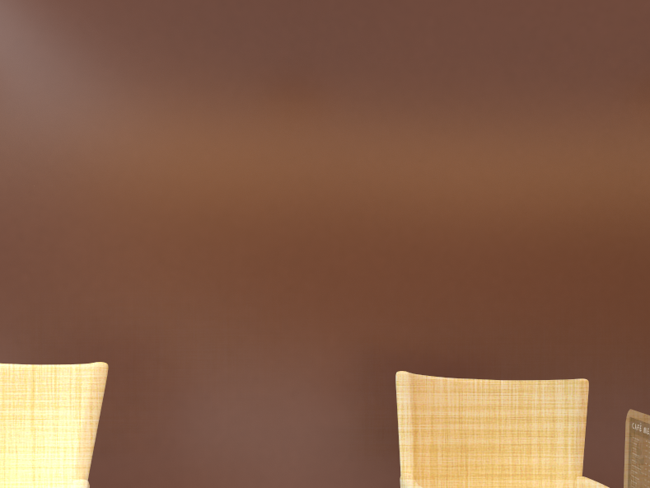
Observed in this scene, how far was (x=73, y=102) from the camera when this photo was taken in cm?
344

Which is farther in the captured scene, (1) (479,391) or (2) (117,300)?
(2) (117,300)

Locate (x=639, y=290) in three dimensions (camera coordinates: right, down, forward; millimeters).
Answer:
(1511, 223, 3440)

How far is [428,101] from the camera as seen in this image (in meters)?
3.60

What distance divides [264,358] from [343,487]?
719 millimetres

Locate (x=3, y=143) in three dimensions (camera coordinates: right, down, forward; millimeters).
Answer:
(-1444, -453, 3369)

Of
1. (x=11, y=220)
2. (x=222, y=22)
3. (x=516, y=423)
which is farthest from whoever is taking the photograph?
(x=222, y=22)

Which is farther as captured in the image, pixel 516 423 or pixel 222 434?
pixel 222 434

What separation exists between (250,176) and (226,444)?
1.26 metres

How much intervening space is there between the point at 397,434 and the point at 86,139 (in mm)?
2002

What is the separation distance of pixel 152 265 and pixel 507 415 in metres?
1.74

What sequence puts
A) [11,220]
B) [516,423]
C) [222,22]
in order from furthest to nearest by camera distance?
[222,22]
[11,220]
[516,423]

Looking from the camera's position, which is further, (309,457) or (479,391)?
(309,457)

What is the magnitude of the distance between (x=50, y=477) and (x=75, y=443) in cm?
16

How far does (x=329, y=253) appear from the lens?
3.52m

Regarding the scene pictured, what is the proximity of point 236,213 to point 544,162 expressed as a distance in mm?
1523

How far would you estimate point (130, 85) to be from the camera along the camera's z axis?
3484mm

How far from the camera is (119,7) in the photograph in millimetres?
3505

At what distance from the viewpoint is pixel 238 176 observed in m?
3.51

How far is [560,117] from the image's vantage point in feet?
11.7

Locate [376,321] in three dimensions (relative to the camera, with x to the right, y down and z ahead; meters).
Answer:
(0.25, 0.37, 3.50)

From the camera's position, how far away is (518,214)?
11.6 feet

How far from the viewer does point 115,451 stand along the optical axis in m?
3.34
